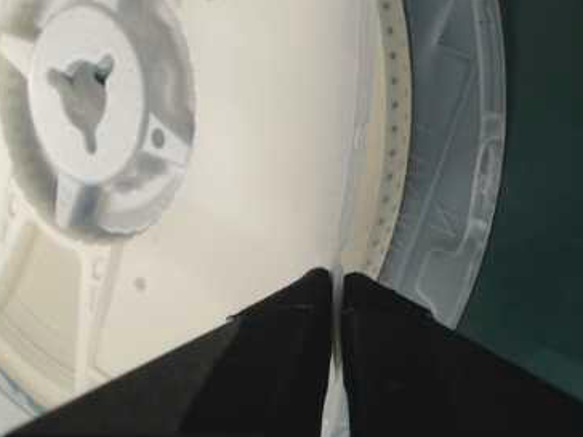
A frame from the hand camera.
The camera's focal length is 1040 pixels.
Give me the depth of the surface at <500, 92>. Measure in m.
Its depth is about 0.164m.

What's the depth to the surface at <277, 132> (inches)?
It's 7.2in away.

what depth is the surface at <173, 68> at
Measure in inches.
7.8in, roughly.

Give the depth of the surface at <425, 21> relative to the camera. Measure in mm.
Around 165mm.

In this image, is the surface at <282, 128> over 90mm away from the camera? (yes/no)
Yes

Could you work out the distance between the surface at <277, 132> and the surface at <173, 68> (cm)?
About 2.8cm apart.

